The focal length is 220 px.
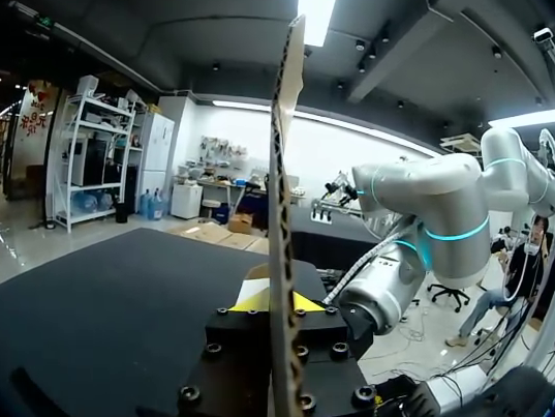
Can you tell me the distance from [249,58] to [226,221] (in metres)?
3.376

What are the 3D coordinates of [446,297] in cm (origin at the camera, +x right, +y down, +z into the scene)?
(225.3, 117.4, 207.0)

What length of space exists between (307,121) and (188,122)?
283.4 cm

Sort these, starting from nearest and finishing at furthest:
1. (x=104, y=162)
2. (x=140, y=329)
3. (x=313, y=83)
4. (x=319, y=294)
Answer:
(x=140, y=329) → (x=319, y=294) → (x=104, y=162) → (x=313, y=83)

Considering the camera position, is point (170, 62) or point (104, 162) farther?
point (170, 62)

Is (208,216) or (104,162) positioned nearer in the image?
(104,162)

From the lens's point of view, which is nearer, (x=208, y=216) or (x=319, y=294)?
(x=319, y=294)

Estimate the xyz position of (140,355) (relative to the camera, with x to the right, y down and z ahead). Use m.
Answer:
(-0.192, 0.205, 0.208)

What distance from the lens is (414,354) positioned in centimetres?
111.9

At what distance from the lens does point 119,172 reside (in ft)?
9.383

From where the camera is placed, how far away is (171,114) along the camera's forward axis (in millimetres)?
4239

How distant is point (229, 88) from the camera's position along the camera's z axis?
4.311m

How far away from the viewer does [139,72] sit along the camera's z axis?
3.030 m

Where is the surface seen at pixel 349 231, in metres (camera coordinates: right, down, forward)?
(0.501, 0.157, 1.451)

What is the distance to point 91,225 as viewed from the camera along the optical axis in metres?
2.327

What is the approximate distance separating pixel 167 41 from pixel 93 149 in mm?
2553

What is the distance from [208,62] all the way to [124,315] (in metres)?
5.192

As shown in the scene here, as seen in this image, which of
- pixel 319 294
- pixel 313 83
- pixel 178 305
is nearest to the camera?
pixel 178 305

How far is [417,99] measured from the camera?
3.665m

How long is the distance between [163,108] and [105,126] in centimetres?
232.9

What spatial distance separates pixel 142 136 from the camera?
3306 mm

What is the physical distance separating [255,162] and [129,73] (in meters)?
3.498

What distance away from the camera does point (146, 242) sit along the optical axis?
1.992 ft
